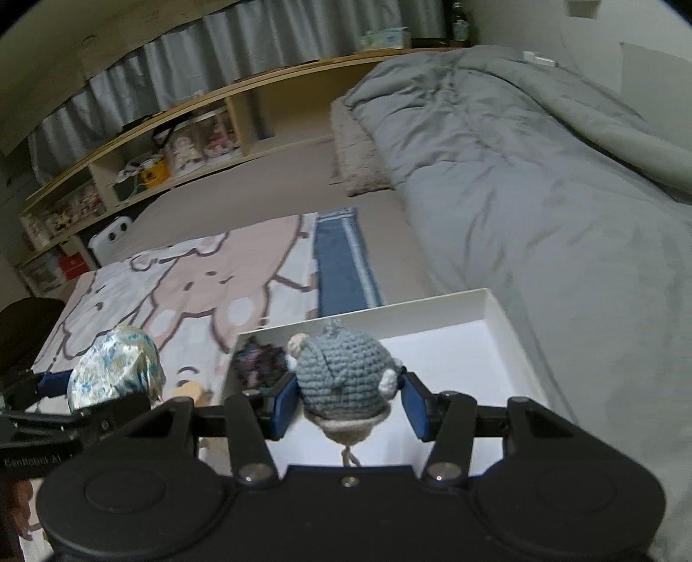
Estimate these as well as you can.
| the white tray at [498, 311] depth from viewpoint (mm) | 332 |
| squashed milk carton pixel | Not in frame. |
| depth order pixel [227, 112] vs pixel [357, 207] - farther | pixel [227, 112] |
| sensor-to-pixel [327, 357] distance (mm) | 123 |
